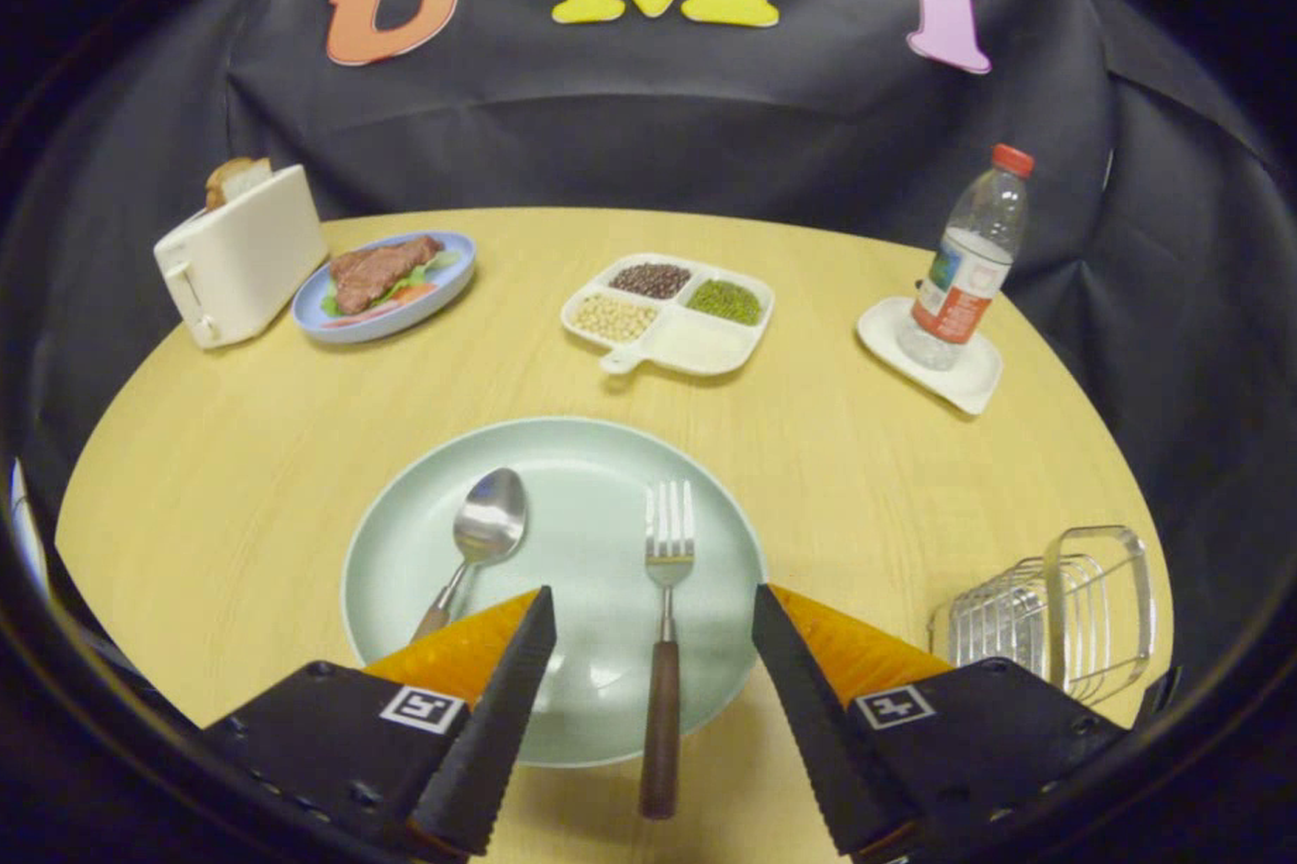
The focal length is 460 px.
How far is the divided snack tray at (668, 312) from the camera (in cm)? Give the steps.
Real span ≈ 17.6 cm
Edge pixels: (561, 311), (770, 318)
Span in the image = sqrt((770 - 561)^2 + (318 - 311)^2) = 209 px
Distance from the camera = focal length * real span / span in the image = 460 * 17.6 / 209 = 38.7 cm
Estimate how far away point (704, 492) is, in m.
0.228
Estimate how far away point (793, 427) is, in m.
0.296
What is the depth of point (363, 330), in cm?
31.5
